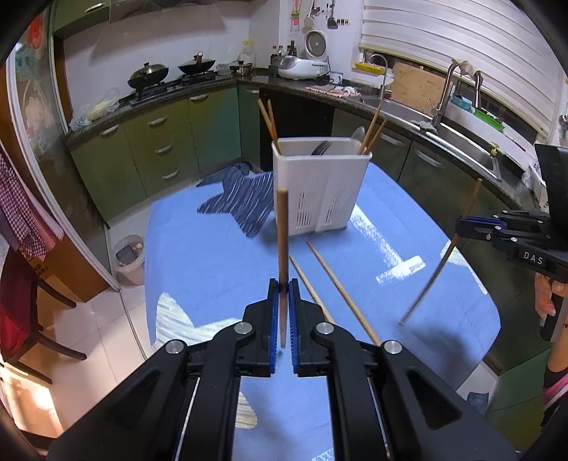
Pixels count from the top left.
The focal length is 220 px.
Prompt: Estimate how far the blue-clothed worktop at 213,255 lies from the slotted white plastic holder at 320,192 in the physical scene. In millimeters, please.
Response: 205

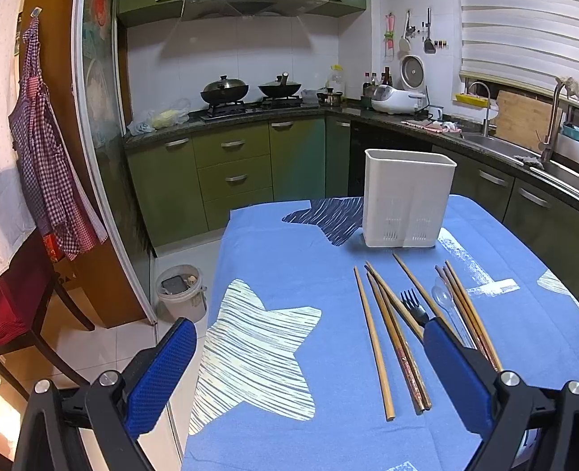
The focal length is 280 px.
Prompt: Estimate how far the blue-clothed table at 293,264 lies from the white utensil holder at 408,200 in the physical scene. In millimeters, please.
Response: 211

